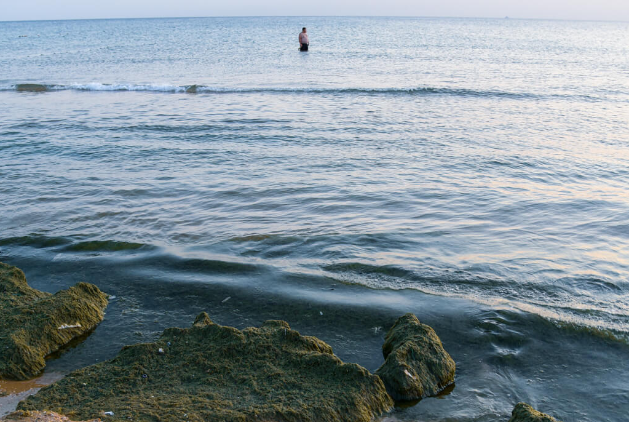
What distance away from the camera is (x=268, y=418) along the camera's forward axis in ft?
13.1

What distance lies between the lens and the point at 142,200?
33.1 ft

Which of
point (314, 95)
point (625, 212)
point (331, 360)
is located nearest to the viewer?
point (331, 360)

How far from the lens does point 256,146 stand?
14.2 m

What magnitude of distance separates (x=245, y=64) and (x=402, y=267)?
1124 inches

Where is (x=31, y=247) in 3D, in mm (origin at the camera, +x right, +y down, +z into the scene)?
(-4458, 576, 8004)

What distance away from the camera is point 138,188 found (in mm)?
10766

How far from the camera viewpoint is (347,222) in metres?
8.81

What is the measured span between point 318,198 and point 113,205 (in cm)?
391

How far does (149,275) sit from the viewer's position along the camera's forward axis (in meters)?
7.00

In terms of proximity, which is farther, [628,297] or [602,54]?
[602,54]

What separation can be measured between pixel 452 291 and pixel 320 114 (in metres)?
12.3

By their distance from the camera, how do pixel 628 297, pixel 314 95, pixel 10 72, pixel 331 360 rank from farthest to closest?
pixel 10 72
pixel 314 95
pixel 628 297
pixel 331 360

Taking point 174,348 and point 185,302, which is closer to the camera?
point 174,348

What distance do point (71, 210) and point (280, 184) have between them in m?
4.08

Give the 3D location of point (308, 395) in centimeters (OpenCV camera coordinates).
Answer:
(-5, 154, 422)

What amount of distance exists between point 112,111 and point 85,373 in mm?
16603

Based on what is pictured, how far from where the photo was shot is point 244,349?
15.9 feet

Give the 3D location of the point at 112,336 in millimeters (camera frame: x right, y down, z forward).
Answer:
(-2198, 1366, 5502)

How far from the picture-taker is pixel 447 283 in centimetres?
678

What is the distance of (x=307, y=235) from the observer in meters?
8.35

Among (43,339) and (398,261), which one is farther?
(398,261)

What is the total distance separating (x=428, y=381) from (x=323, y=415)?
3.72 ft
